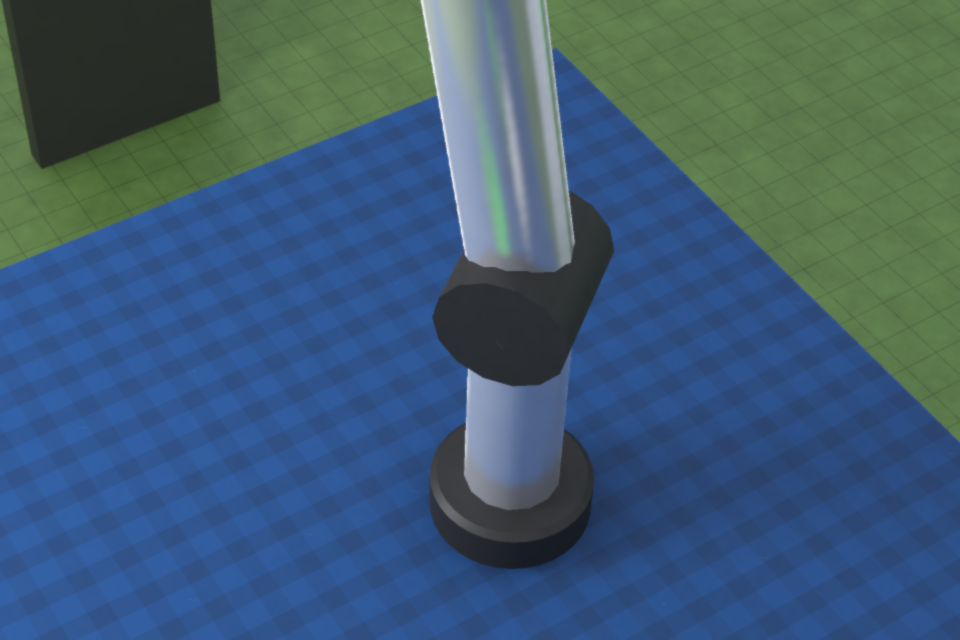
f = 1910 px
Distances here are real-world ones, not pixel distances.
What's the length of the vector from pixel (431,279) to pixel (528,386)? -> 0.27 metres
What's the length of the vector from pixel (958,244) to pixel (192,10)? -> 1.12 metres
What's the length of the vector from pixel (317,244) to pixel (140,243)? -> 0.12 metres
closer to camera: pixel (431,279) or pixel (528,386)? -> pixel (528,386)
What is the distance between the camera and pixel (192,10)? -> 2.68 metres
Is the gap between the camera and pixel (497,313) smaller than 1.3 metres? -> yes
